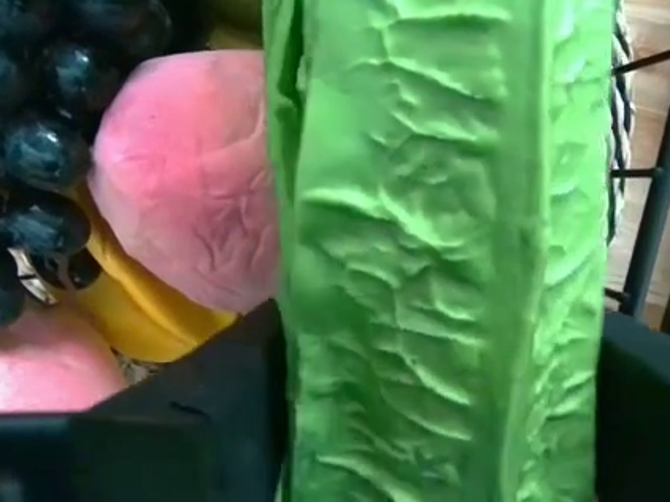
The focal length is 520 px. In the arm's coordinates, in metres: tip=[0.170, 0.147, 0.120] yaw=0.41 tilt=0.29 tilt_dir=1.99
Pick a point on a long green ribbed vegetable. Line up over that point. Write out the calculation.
Long green ribbed vegetable: at (434, 202)
Where the gripper would land: (430, 303)
Error right in the image ≈ -0.004 m
Error up in the image ≈ 0.024 m
Image right, in the arm's axes = (cos(yaw), sin(yaw)) = (cos(0.41), sin(0.41)) = (0.917, 0.399)
Image up, in the arm's axes = (-sin(yaw), cos(yaw)) = (-0.399, 0.917)
Move = error right * image right + error up * image up = -0.004 * (0.917, 0.399) + 0.024 * (-0.399, 0.917) = (-0.013, 0.020) m
New position = tip + move = (0.170, 0.147) + (-0.013, 0.020) = (0.157, 0.167) m
Length of the move = sqrt((-0.013)^2 + 0.020^2) = 0.024 m
Lined up before moving (within 0.02 m)? 0.024 >= 0.02, so no
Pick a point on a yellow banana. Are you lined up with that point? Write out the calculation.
Yellow banana: at (148, 312)
Where the gripper would land: (430, 303)
Error right in the image ≈ -0.081 m
Error up in the image ≈ -0.014 m
Image right, in the arm's axes = (cos(yaw), sin(yaw)) = (cos(0.41), sin(0.41)) = (0.917, 0.399)
Image up, in the arm's axes = (-sin(yaw), cos(yaw)) = (-0.399, 0.917)
Move = error right * image right + error up * image up = -0.081 * (0.917, 0.399) + (-0.014) * (-0.399, 0.917) = (-0.069, -0.045) m
New position = tip + move = (0.170, 0.147) + (-0.069, -0.045) = (0.101, 0.102) m
Length of the move = sqrt((-0.069)^2 + (-0.045)^2) = 0.082 m
Lined up (within 0.02 m)? 0.082 >= 0.02, so no
